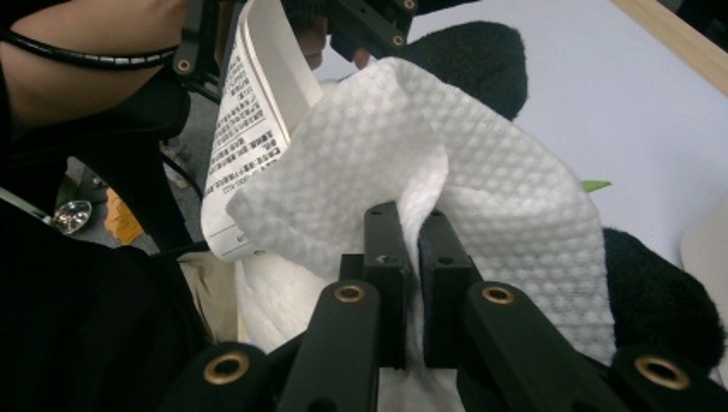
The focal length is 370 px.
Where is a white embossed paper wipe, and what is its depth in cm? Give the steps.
Pixel: (397, 139)
Edge pixels: (232, 200), (596, 213)
Apparent size = √((596 − 232)² + (213 − 200)²) = 364 px
Real size ≈ 10.1 cm
Depth = focal length × real size ÷ apparent size = 370 × 10.1 ÷ 364 = 10.3 cm
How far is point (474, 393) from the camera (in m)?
0.069
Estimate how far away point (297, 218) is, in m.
0.118
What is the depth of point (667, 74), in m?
0.409
